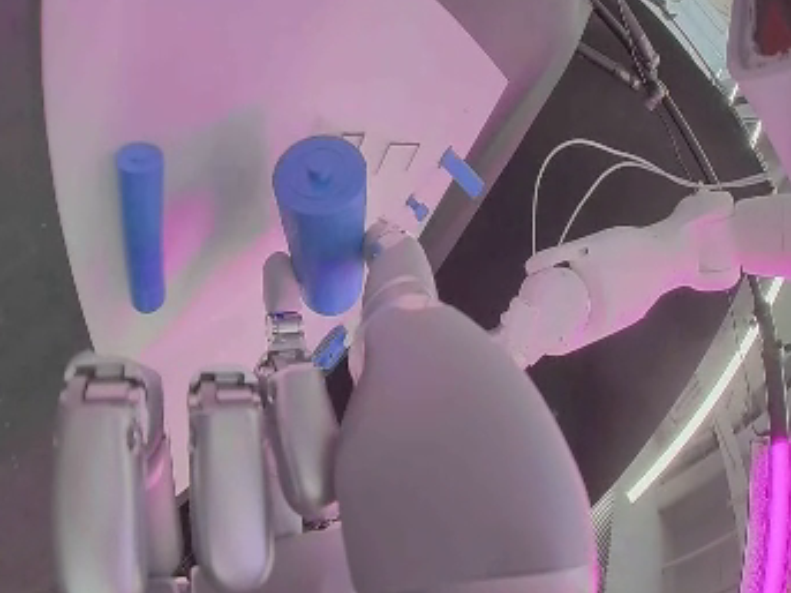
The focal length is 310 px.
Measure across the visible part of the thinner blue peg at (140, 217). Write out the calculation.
True size ≈ 4.9 cm
Edge pixels: (139, 144), (142, 312)
Size in pixels = √((142 − 139)² + (312 − 144)²) = 168 px
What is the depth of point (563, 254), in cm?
34.9
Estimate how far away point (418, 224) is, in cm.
36.2
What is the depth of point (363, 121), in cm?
15.6
